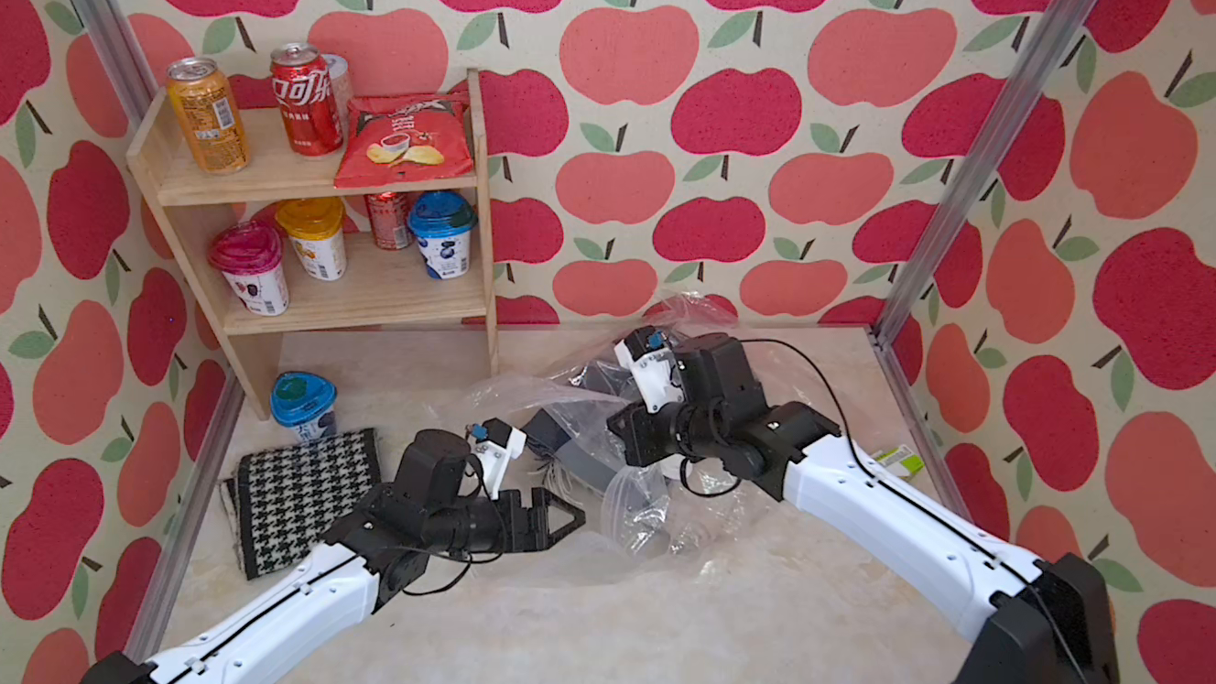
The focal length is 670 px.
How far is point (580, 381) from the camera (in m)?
0.932
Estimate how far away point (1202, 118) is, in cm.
67.6
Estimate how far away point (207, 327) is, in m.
0.936
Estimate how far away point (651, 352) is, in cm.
73.1
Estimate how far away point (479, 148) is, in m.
0.772
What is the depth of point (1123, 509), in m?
0.765
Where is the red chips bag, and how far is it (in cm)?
(388, 138), 78.7 cm
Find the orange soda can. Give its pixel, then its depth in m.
(211, 122), 0.746 m
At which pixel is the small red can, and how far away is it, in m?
(386, 211), 0.982 m
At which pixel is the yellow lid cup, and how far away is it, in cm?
(314, 226), 92.8 cm
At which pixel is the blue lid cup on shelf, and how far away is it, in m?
(441, 223), 0.939 m
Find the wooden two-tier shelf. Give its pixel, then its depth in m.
(381, 293), 0.997 m
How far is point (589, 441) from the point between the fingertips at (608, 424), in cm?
6.3
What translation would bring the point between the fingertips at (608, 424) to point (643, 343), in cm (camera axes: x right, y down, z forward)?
2.7, -9.3, -9.8
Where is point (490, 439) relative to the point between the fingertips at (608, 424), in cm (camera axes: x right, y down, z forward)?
-14.2, 1.3, -9.1
